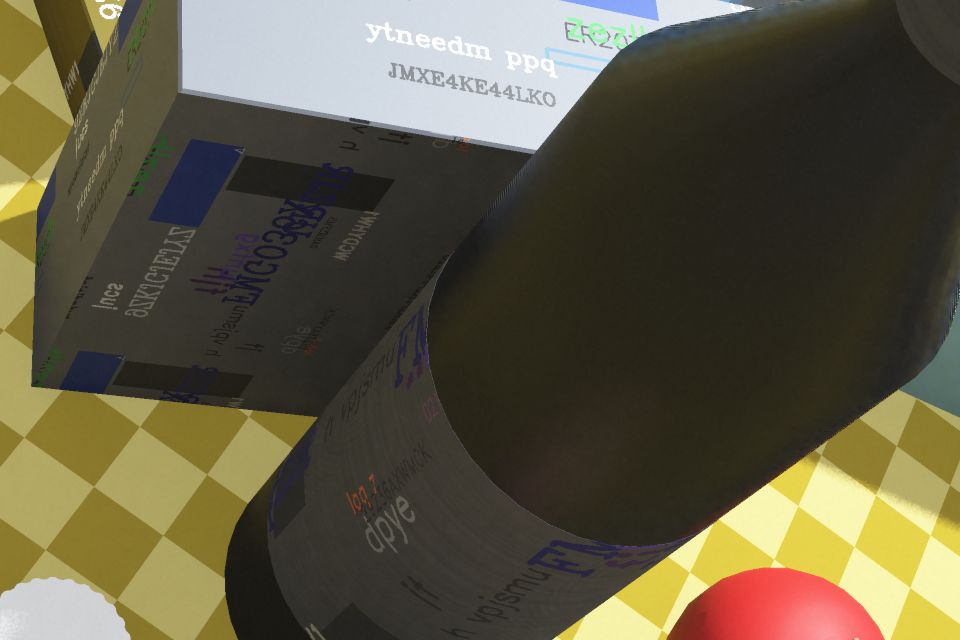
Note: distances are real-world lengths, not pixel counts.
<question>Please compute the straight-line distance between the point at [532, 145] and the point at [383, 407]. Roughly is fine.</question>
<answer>The distance from the point at [532, 145] to the point at [383, 407] is 7 centimetres.</answer>
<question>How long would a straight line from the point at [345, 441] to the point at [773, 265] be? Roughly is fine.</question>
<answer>A string stretched from the point at [345, 441] to the point at [773, 265] would measure 16 centimetres.</answer>
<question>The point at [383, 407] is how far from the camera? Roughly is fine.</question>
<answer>The camera sees the point at [383, 407] at a depth of 44 centimetres.</answer>
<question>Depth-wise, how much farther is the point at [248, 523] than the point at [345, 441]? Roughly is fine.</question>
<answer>The camera's distance to the point at [248, 523] is greater than its distance to the point at [345, 441] by 7 centimetres.</answer>
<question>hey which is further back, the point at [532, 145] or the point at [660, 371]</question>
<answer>Between the point at [532, 145] and the point at [660, 371], the more distant from the lens is the point at [532, 145].</answer>
